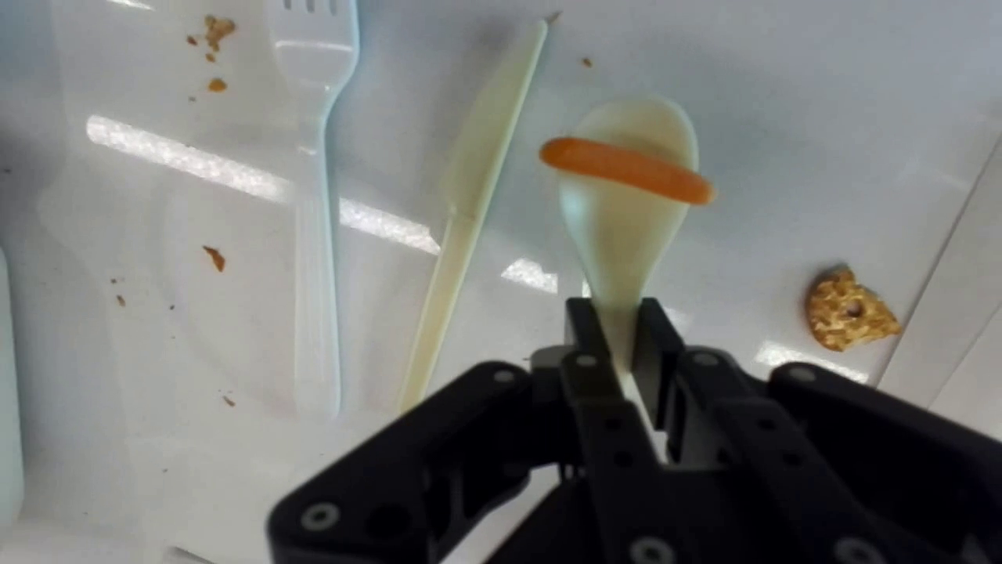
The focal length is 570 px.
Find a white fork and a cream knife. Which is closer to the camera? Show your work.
White fork: at (315, 24), depth ≈ 17.1 cm
Cream knife: at (471, 175), depth ≈ 19.2 cm
Comparison: 17.1 < 19.2
Answer: white fork
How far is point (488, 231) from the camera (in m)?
0.199
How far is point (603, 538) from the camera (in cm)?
7.1
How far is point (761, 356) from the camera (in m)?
0.218
